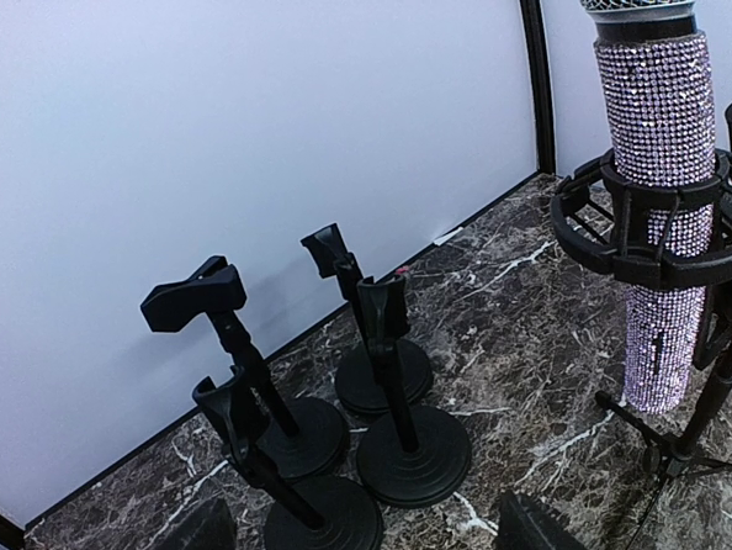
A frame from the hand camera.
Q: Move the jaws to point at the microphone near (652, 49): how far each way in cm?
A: right 9.1 cm / up 12.0 cm
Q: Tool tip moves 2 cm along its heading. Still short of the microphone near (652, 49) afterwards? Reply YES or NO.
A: YES
